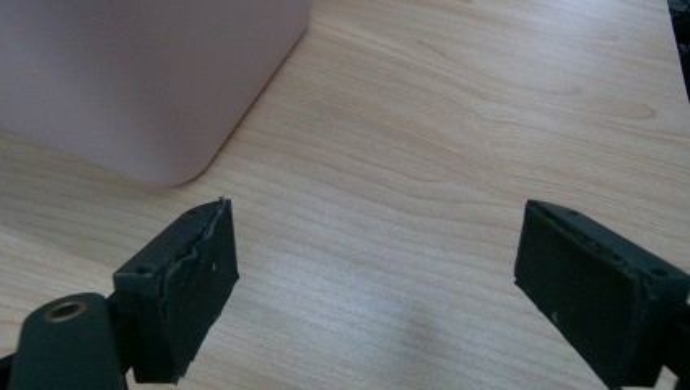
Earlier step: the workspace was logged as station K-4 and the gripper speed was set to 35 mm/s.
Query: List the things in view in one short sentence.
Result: A pale pinkish box-like object, a light wood-grain surface, two dark gripper jaws and a bit of something dark in the top right corner are in view.
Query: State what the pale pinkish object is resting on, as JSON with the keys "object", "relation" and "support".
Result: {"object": "pale pinkish object", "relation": "on", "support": "light wood-grain surface"}
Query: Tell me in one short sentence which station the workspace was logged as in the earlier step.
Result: The workspace was logged as station K-4.
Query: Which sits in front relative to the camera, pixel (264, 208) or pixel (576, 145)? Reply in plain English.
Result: pixel (264, 208)
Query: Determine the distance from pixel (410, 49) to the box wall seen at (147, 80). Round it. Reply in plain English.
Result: Roughly 0.15 m in a straight line.
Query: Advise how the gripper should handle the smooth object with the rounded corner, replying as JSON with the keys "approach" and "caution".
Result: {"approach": "open the jaws, line them up with an edge or wall and close slowly", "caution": "use gentle force so the smooth surface does not slip or get scratched"}
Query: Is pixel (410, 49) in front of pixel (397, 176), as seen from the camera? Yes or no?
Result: no
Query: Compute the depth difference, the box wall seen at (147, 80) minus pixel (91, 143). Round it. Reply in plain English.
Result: Close to -0.03 m.
